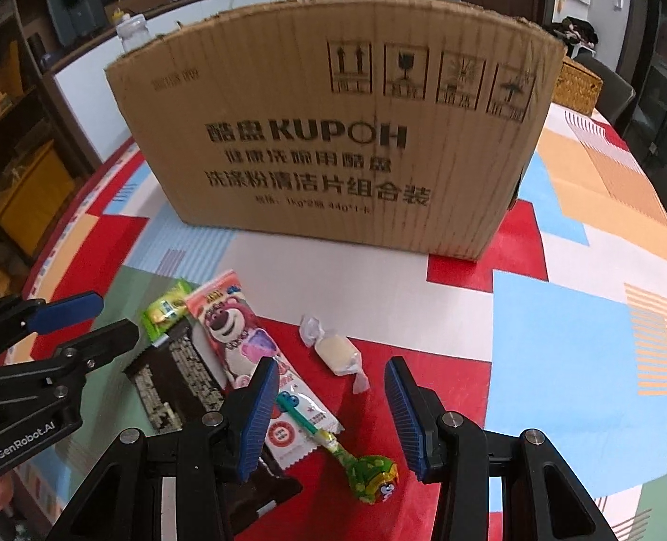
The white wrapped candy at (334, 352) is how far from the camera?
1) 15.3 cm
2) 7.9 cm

1

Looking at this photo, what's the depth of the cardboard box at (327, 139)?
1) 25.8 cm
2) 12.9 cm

2

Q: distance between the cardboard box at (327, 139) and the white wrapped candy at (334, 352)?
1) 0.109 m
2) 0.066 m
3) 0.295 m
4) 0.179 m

1

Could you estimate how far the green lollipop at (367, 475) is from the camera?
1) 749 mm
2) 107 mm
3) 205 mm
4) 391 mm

2

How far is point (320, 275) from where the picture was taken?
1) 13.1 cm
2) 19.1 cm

2

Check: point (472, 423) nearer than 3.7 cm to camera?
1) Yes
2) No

2

